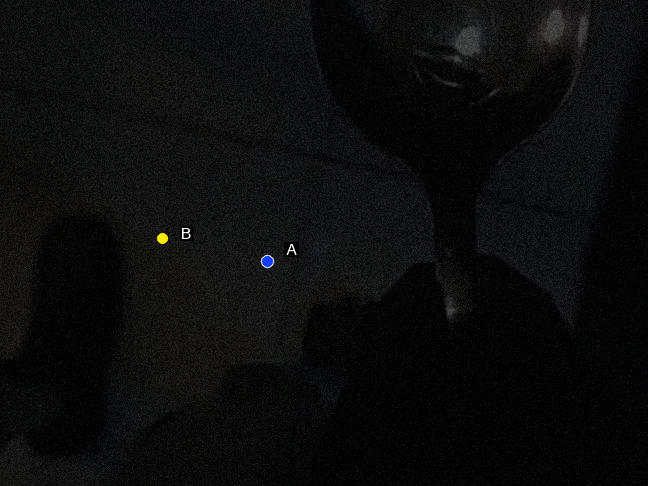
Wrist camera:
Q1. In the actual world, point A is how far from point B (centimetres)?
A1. 8.5 centimeters.

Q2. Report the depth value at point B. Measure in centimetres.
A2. 65.3 centimeters.

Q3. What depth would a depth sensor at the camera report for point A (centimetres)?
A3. 64.6 centimeters.

